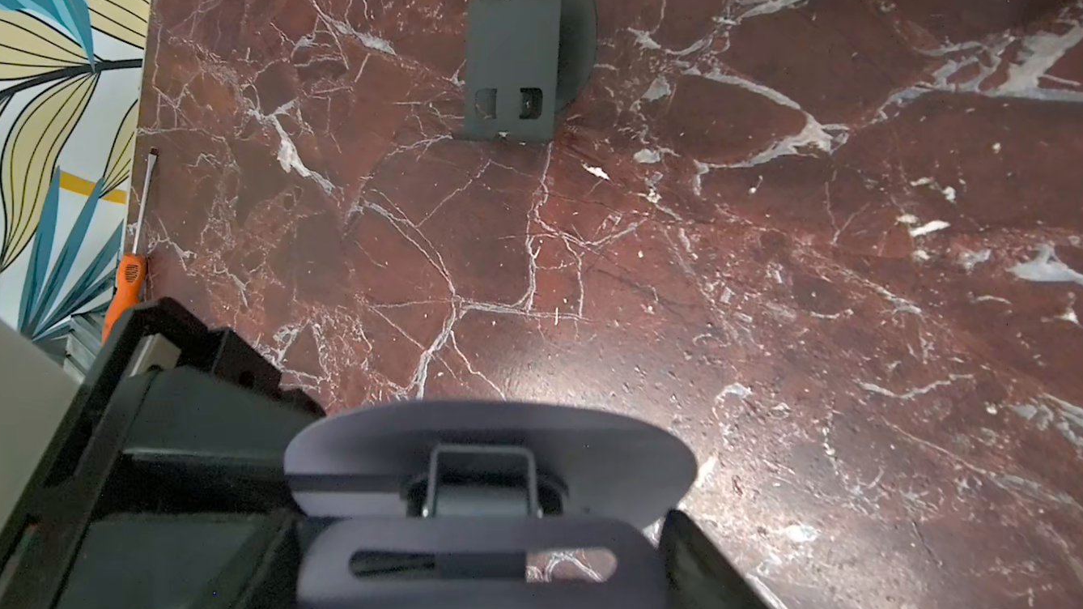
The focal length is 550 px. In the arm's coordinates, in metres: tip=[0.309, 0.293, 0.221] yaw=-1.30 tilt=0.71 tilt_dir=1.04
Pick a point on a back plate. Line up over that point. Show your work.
Back plate: pixel (482, 598)
Spot straight below the gripper: (474, 539)
Error right in the picture ≈ 0.007 m
Error up in the picture ≈ -0.002 m
Picture right, in the arm's axes = (cos(yaw), sin(yaw)) = (cos(-1.30), sin(-1.30)) = (0.267, -0.964)
Picture up, in the arm's axes = (-sin(yaw), cos(yaw)) = (0.964, 0.267)
Move = error right × picture right + error up × picture up = 0.007 × (0.267, -0.964) + (-0.002) × (0.964, 0.267) = (0.000, -0.007) m
Goal = tip + move = (0.309, 0.293) + (0.000, -0.007) = (0.309, 0.286) m
Distance to move = √(0.000² + (-0.007)²) = 0.007 m
Lined up to begin with (within 0.02 m)? 0.007 < 0.02, so yes
